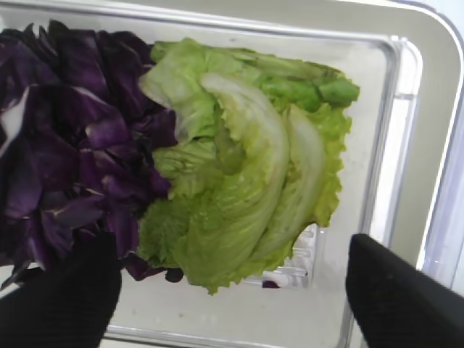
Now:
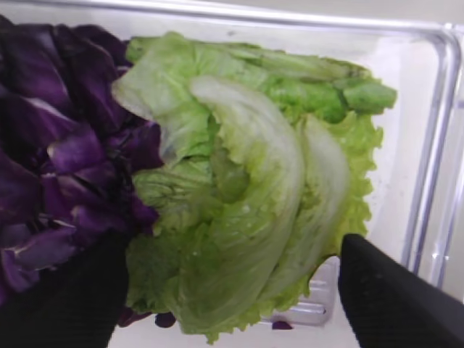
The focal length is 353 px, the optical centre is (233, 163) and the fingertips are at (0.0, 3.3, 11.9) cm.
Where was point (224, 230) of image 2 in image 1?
[224, 194]
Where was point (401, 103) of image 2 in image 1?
[362, 97]
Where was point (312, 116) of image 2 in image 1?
[295, 106]
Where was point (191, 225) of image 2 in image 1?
[198, 192]
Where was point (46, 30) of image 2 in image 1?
[90, 34]
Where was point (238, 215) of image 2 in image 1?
[235, 184]
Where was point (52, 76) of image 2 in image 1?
[95, 70]
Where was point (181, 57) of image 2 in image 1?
[194, 58]
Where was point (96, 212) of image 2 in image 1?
[122, 181]
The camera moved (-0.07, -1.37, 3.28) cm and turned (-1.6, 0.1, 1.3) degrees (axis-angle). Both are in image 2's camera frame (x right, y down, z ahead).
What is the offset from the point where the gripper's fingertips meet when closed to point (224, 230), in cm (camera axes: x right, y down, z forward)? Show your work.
In image 1: (224, 194)
Lens distortion: small
With the camera's turn undone = (224, 194) rotated by (1.6, -0.1, -1.3) degrees = (224, 184)
Disparity in y = 184 - 230 = -46 px
Pixels from centre = 184 - 163 = 21 px
Depth = (focal length * move down - pixels from centre * move ahead) / disparity = (353 * (-1.37) - 21 * 3.28) / (-46) = (-483.61 - 68.88) / (-46) = -552.49 / (-46) = 12.0 cm
Right of the camera = (x - centre x) * depth / focal length = (224 - 233) * 12.0 / 353 = -0.3 cm
Down from the camera = (y - centre y) * depth / focal length = (230 - 163) * 12.0 / 353 = 2.3 cm
From the fingertips = (right, down, depth) - fingertips = (-0.3, 2.3, 12.0) - (0.0, 3.3, 11.9) = (-0.3, -1.0, 0.1) cm
Between the fingers? yes
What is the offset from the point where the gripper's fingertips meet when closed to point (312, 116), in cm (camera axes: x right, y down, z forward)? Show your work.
In image 1: (295, 106)
Lens distortion: small
With the camera's turn undone = (295, 106) rotated by (1.6, -0.1, -1.3) degrees = (293, 94)
Disparity in y = 94 - 116 = -22 px
Pixels from centre = 94 - 163 = -69 px
Depth = (focal length * move down - pixels from centre * move ahead) / disparity = (353 * (-1.37) - (-69) * 3.28) / (-22) = (-483.61 - (-226.32)) / (-22) = -257.29 / (-22) = 11.7 cm
Right of the camera = (x - centre x) * depth / focal length = (312 - 233) * 11.7 / 353 = 2.6 cm
Down from the camera = (y - centre y) * depth / focal length = (116 - 163) * 11.7 / 353 = -1.6 cm
From the fingertips = (right, down, depth) - fingertips = (2.6, -1.6, 11.7) - (0.0, 3.3, 11.9) = (2.6, -4.9, -0.2) cm
Between the fingers? no
